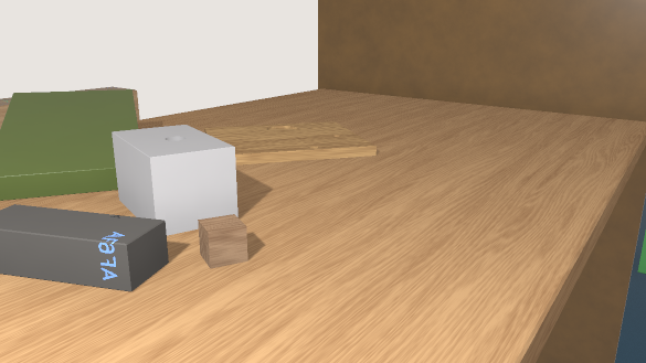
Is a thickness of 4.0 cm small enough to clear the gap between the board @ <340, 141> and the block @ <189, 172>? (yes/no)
Yes
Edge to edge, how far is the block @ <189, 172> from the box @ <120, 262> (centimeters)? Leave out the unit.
4.1
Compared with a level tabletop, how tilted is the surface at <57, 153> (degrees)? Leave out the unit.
12
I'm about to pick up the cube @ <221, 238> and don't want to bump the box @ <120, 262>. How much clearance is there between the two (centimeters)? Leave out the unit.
2.4
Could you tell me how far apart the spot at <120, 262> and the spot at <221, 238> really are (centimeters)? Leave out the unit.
6.8
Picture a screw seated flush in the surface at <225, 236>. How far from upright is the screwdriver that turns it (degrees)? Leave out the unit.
90
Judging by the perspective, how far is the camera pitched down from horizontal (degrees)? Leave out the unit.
17
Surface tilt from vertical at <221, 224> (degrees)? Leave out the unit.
89
